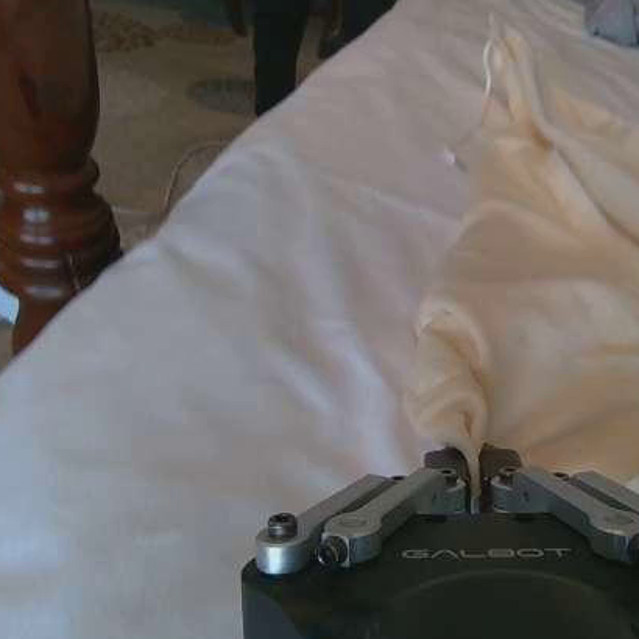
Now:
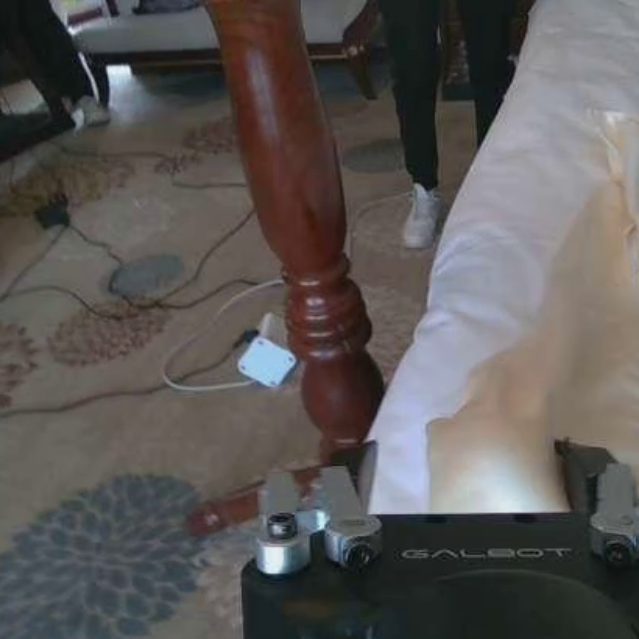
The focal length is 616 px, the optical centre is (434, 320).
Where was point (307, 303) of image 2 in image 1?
[25, 216]
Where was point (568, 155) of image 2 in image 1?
[409, 98]
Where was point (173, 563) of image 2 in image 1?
out of view
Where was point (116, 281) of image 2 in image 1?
out of view
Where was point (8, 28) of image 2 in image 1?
out of view
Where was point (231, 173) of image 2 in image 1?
hidden
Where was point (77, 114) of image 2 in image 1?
out of view
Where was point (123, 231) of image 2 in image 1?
out of view
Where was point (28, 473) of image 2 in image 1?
out of view
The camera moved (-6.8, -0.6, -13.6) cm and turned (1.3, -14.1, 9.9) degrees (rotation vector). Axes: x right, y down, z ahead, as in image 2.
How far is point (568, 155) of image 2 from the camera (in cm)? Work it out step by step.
In image 1: (409, 98)
Lens distortion: small
With the camera's turn undone = (409, 98) rotated by (-1.3, 14.1, -9.9) degrees = (524, 105)
Parallax in y = 105 - 155 = -50 px
Pixels from centre = 105 - 320 = -215 px
Depth = (focal length * move down - pixels from centre * move ahead) / parallax = (616 * (-0.6) - (-215) * (-13.6)) / (-50) = (-369.6 - 2924) / (-50) = -3293.6 / (-50) = 65.9 cm
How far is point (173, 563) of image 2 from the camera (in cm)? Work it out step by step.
In image 1: out of view, so can't triangulate
Estimated depth: about 101.5 cm
